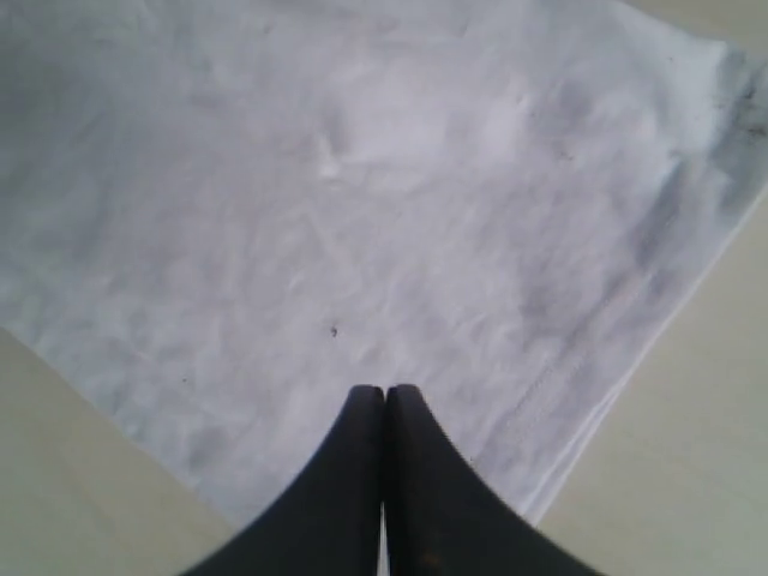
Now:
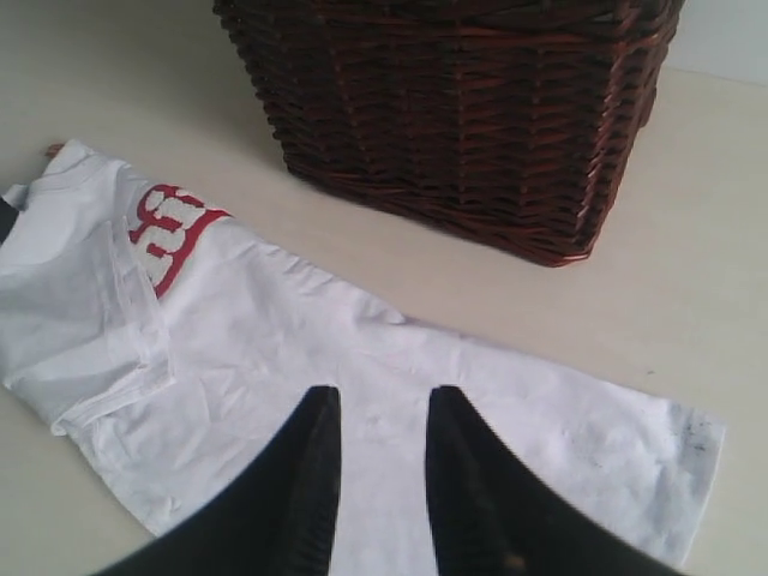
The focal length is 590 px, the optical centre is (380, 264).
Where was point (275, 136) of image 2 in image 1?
out of view
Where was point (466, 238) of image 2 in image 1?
out of view
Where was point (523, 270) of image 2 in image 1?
out of view
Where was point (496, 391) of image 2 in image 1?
[365, 217]
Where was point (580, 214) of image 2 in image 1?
out of view
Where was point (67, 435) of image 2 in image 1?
out of view
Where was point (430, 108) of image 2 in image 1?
out of view
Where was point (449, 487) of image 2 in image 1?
on the gripper
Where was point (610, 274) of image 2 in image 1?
out of view
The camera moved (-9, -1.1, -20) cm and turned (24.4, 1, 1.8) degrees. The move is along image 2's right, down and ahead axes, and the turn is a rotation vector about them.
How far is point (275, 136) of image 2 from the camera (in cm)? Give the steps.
In image 1: out of view, so can't triangulate
Depth ≈ 51.0 cm
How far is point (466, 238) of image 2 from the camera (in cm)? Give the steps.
In image 1: out of view, so can't triangulate
Depth ≈ 49.1 cm
